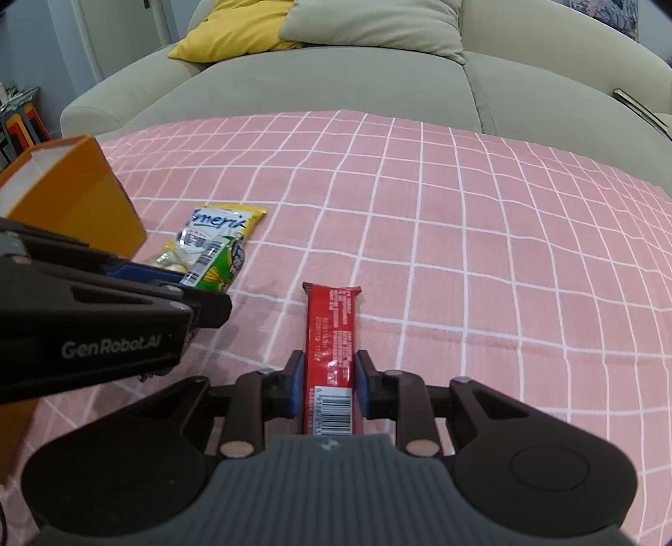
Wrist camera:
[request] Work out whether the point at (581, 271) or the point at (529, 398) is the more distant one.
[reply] point at (581, 271)
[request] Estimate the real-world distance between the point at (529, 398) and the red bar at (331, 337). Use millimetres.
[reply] 123
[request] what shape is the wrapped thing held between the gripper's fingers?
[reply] it's a long, thin rectangle.
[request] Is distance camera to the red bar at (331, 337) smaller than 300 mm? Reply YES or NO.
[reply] YES
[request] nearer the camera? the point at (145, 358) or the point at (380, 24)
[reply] point at (145, 358)
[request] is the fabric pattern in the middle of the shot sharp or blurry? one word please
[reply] sharp
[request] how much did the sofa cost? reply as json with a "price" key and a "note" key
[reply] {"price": null, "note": "can't tell the price from a photo"}
